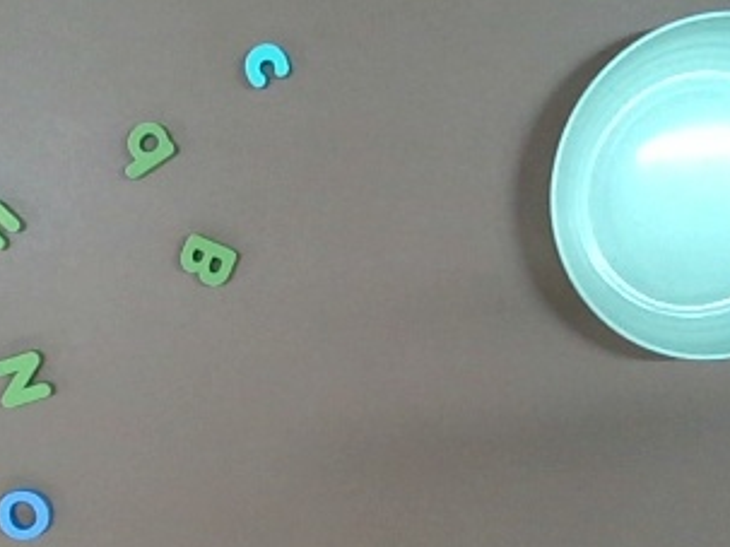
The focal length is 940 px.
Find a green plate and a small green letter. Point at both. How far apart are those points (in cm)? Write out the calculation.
Green plate: pixel (719, 179), depth ~ 55.8 cm
Small green letter: pixel (210, 259), depth ~ 56.4 cm
Gap across the image ~ 30.9 cm
Depth gap = 56.4 - 55.8 = 0.6 cm
Straight-line distance = sqrt(gap across the image**2 + depth gap**2) = sqrt(30.9**2 + 0.6**2) = 30.9 cm
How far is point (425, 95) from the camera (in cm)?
55.3
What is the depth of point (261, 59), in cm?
54.5
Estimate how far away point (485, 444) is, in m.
0.590
